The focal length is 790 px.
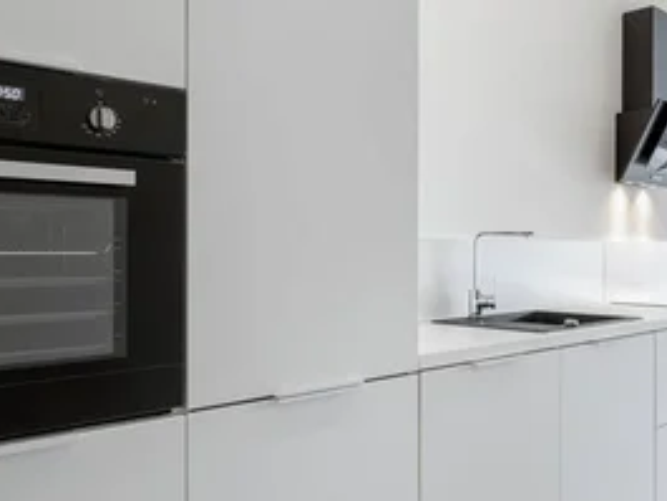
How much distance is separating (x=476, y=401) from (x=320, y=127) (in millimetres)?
788

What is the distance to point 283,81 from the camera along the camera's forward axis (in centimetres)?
150

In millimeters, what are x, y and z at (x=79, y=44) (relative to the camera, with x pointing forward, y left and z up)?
(1262, 380, 313)

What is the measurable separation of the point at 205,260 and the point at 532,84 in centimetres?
199

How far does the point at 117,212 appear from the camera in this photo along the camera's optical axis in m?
1.31

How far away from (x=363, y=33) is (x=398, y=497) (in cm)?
99

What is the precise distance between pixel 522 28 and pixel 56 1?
82.4 inches

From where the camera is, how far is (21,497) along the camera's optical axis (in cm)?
123

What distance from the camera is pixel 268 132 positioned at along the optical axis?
4.85ft

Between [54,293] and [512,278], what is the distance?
193 centimetres

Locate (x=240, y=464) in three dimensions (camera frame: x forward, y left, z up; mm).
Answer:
(1451, 162, -383)

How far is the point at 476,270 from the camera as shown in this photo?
2731 millimetres

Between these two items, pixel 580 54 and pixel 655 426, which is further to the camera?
pixel 580 54

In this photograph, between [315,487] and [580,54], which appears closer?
[315,487]

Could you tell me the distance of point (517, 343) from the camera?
6.51 feet

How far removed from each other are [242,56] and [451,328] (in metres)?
1.21

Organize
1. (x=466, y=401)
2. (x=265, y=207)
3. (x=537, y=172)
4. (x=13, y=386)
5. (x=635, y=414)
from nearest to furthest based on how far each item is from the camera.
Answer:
(x=13, y=386) → (x=265, y=207) → (x=466, y=401) → (x=635, y=414) → (x=537, y=172)

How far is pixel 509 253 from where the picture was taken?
9.40 ft

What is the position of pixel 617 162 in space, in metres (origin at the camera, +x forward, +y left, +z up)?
(3.43, -1.28, 0.40)

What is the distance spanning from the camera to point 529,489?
205cm

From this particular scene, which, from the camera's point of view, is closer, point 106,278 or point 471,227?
point 106,278

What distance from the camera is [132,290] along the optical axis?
1324 millimetres

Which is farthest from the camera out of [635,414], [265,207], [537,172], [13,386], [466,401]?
[537,172]
